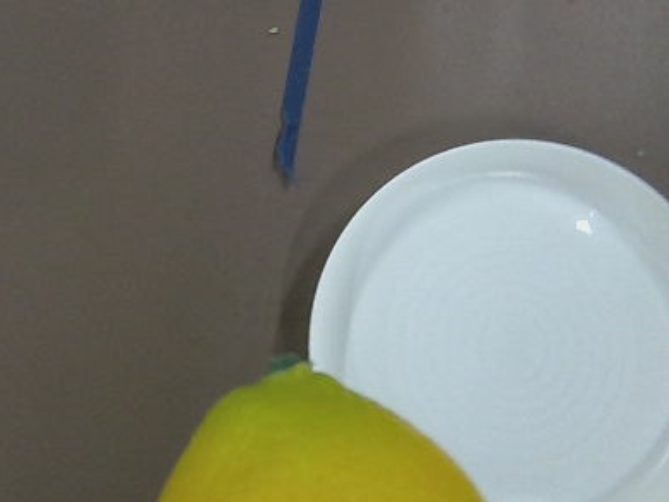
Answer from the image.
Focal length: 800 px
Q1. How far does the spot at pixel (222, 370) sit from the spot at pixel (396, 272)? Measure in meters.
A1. 0.085

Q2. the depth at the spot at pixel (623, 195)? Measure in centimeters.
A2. 36.5

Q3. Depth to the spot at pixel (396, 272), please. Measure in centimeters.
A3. 34.8

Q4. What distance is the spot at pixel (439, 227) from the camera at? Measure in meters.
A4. 0.352

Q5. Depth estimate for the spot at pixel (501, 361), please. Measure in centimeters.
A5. 35.7

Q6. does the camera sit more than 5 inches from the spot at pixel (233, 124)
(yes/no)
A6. Yes

